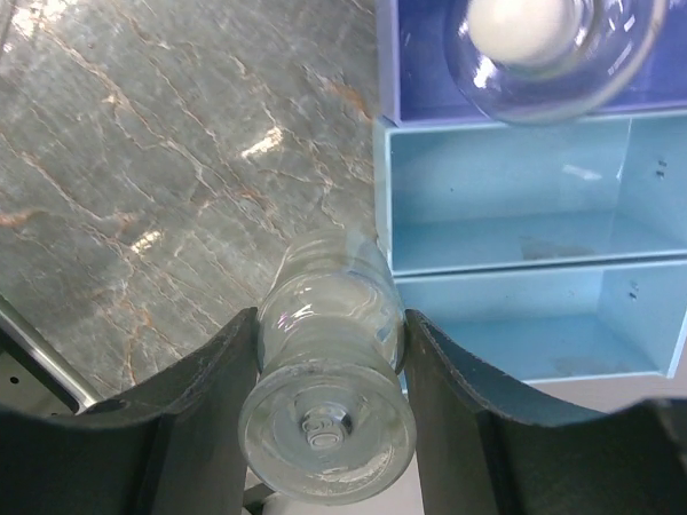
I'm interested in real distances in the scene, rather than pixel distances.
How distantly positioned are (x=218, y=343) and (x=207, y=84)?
7.83 inches

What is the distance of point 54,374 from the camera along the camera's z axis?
331 millimetres

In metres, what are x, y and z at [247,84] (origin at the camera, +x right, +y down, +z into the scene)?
(-0.056, -0.101, 0.261)

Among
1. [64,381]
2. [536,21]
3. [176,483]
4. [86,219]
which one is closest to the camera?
[176,483]

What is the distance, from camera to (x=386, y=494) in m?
0.370

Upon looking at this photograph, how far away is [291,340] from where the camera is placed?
11.6cm

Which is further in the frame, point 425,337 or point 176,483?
point 425,337

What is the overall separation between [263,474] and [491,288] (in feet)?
0.817

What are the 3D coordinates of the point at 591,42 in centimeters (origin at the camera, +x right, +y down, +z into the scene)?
(8.8, -7.6, 15.9)

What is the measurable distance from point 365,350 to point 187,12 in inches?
9.02

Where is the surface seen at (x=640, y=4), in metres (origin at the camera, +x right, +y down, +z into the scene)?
(0.104, -0.089, 0.157)

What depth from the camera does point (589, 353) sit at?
283mm

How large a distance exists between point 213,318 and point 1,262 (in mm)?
145

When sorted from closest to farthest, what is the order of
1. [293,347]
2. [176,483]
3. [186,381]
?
[176,483]
[186,381]
[293,347]

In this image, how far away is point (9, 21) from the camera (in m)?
0.243

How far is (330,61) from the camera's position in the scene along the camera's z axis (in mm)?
259

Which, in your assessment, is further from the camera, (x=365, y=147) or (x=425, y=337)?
(x=365, y=147)

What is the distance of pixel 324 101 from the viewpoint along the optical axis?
267mm

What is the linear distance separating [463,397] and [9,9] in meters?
0.305

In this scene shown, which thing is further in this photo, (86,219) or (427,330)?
(86,219)

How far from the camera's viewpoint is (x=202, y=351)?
0.347 ft

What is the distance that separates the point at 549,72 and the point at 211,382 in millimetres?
160

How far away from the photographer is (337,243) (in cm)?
16.8
